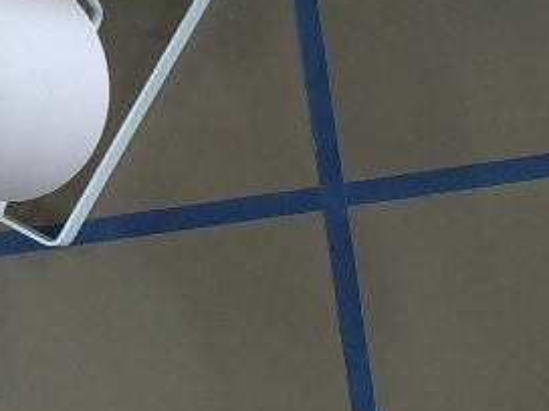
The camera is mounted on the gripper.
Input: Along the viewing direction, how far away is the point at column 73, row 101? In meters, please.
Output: 0.288
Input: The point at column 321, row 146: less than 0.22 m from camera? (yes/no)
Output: no
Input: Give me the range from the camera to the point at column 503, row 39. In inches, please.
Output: 14.9
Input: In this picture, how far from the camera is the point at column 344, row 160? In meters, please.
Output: 0.383
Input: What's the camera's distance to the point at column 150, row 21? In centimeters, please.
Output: 39.5
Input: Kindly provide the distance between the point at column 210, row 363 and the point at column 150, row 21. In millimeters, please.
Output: 142
